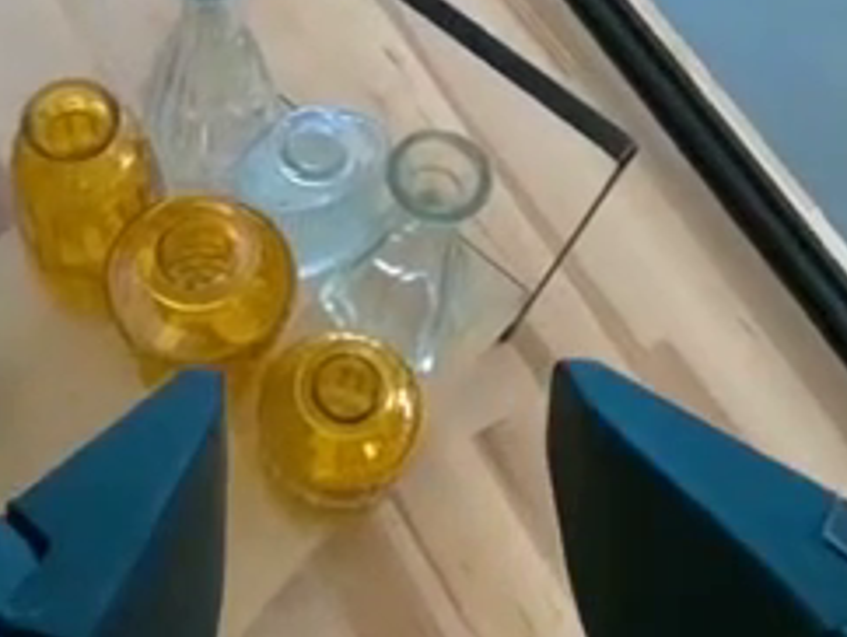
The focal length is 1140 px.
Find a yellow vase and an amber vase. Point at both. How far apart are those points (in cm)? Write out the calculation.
Yellow vase: at (89, 180), depth: about 42.6 cm
Amber vase: at (204, 285), depth: about 41.3 cm
Difference in the image plane: about 5.9 cm
Depth difference = 42.6 - 41.3 = 1.3 cm
Straight-line distance = sqrt(difference in the image plane^2 + depth difference^2) = sqrt(5.9^2 + 1.3^2) = 6.0 cm
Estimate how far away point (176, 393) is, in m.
0.10
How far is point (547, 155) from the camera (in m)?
0.60
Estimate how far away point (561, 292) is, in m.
0.57
